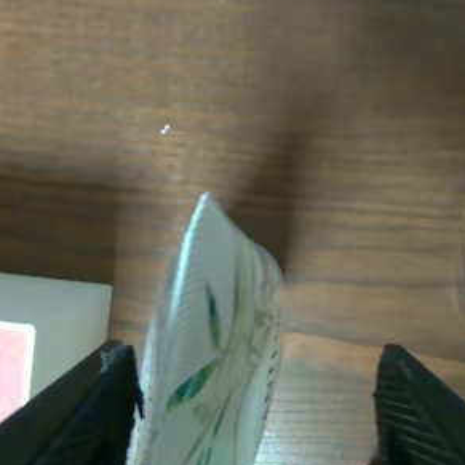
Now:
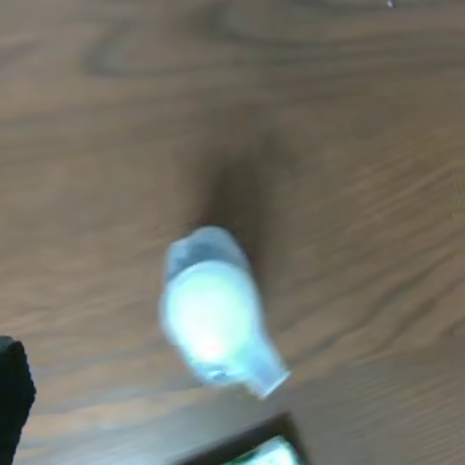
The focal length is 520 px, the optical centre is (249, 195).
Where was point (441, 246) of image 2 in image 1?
out of view
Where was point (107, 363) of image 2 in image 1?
[346, 289]
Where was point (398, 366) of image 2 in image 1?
out of view
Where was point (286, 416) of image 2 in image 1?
out of view
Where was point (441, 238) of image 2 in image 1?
out of view
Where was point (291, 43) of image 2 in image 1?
out of view
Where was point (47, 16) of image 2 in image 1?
out of view
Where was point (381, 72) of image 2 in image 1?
out of view
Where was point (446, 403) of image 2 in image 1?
out of view
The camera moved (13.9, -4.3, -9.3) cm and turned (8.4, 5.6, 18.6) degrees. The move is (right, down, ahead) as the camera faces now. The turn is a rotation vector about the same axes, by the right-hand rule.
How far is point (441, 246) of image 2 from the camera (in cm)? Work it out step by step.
In image 1: out of view, so can't triangulate
Estimated depth ≈ 37.6 cm
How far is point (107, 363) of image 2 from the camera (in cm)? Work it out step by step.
In image 1: (346, 289)
Lens distortion: small
Without the rotation = (346, 289) rotated by (-8.4, -5.6, -18.6) degrees = (335, 338)
Parallax in x = 335 − 107 = 228 px
Pixels from centre = 335 − 249 = 86 px
Depth = (focal length × move right − pixels from centre × move ahead) ÷ parallax = (520 × 13.9 − 86 × (-9.3)) ÷ 228 = (7228 − (-799.8)) ÷ 228 = 8027.8 ÷ 228 = 35.2 cm
